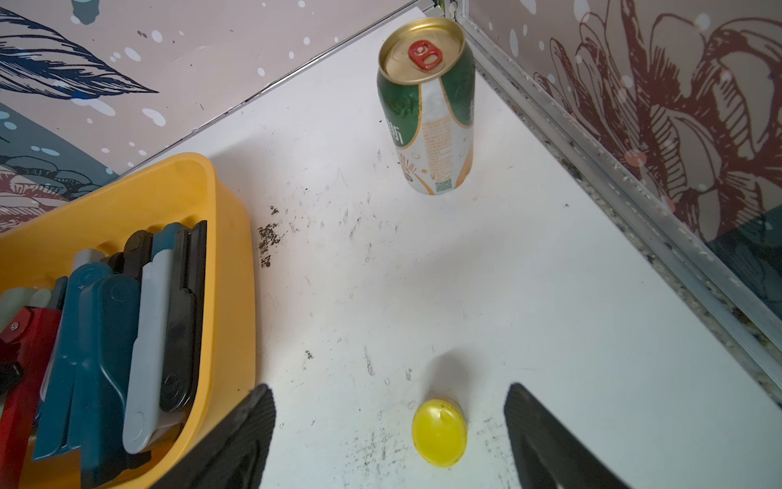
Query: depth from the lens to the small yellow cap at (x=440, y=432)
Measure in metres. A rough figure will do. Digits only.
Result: 0.16
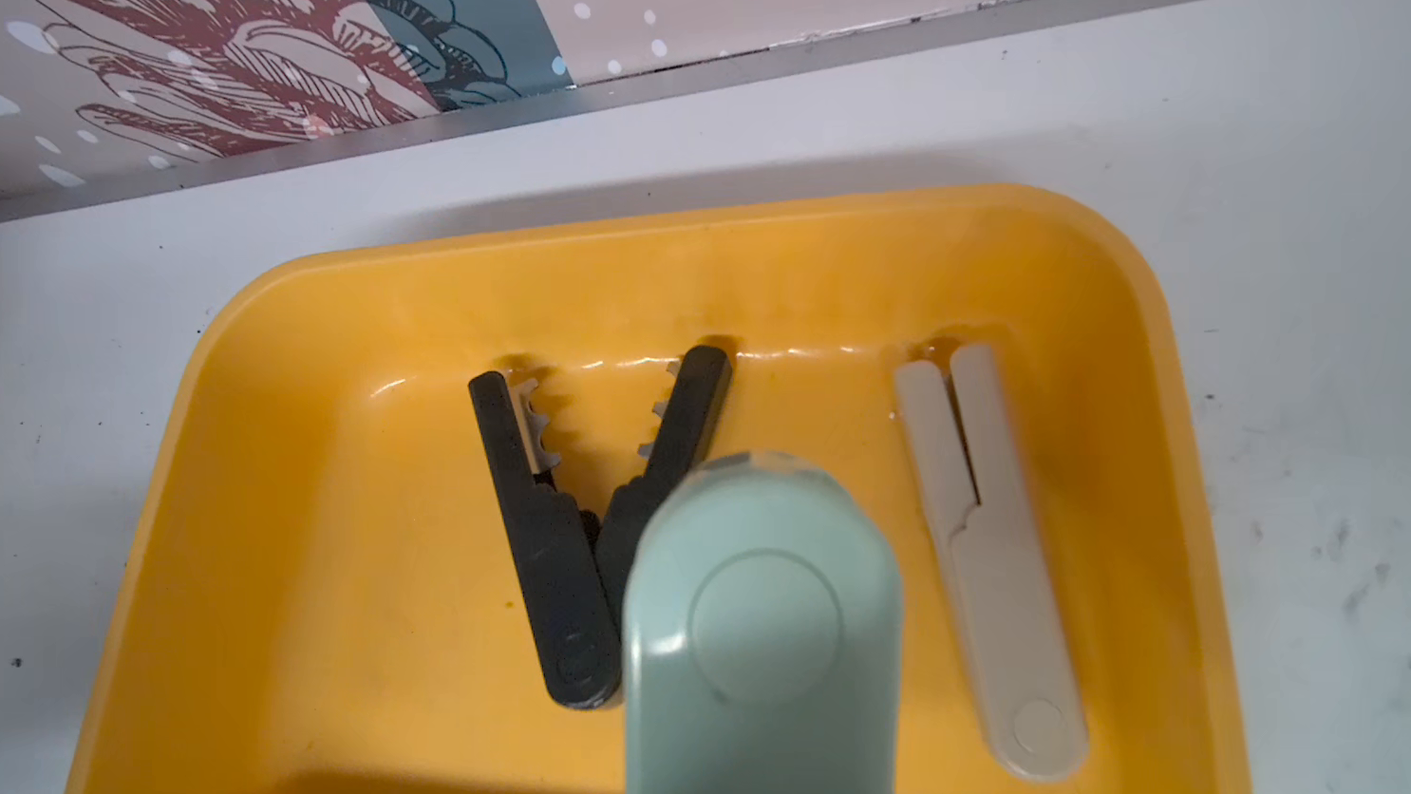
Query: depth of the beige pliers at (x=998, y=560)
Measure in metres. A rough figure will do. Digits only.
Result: 0.22
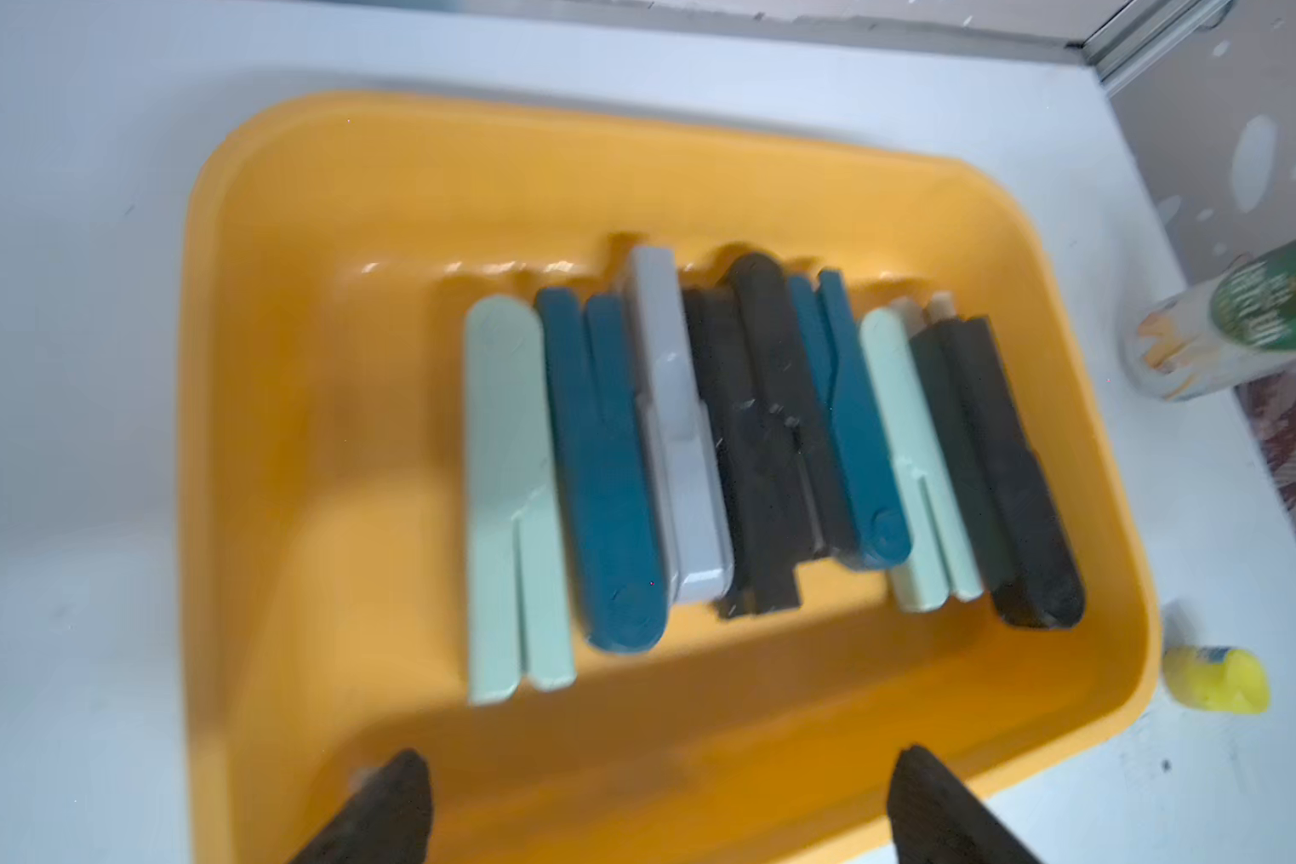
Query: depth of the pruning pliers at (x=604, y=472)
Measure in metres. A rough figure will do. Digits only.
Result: 0.22
